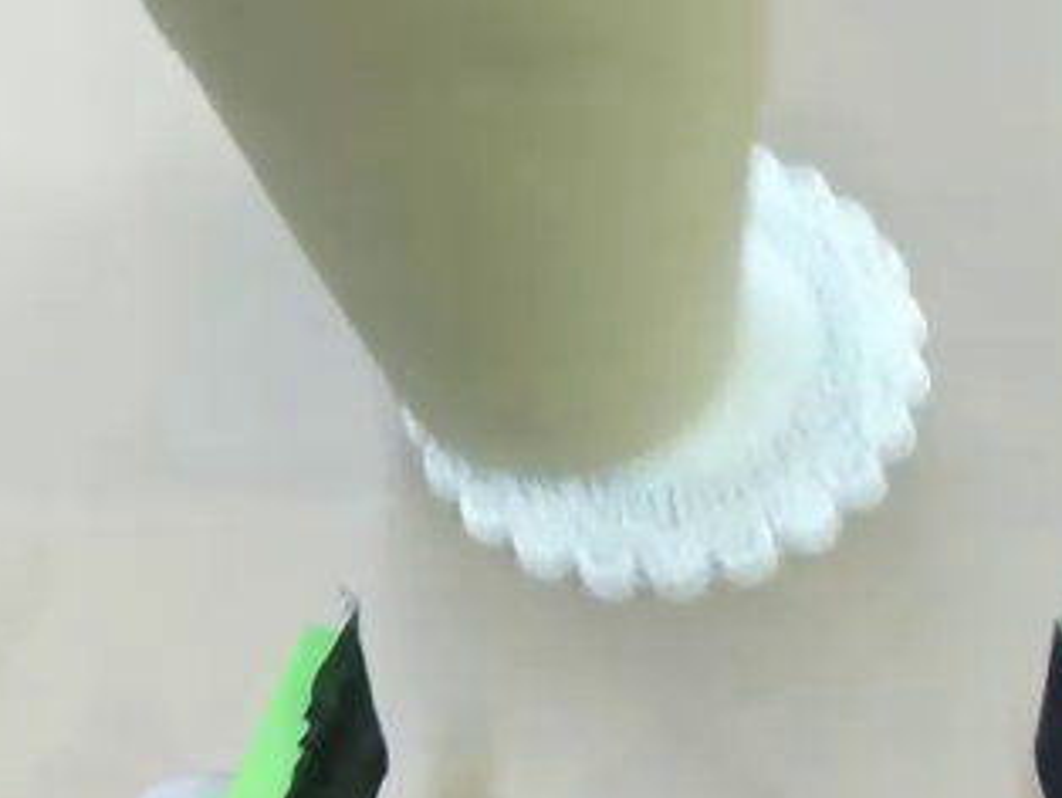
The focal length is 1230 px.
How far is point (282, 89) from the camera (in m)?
0.117
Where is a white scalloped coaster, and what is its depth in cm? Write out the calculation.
Location: (793, 451)
Edges: (518, 559), (903, 266)
Size in pixels = sqrt((903 - 518)**2 + (559 - 266)**2) = 484 px
True size ~ 9.1 cm
Depth = focal length * true size / size in pixels = 1230 * 9.1 / 484 = 23.1 cm
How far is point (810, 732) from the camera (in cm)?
18.7
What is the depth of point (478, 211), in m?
0.135
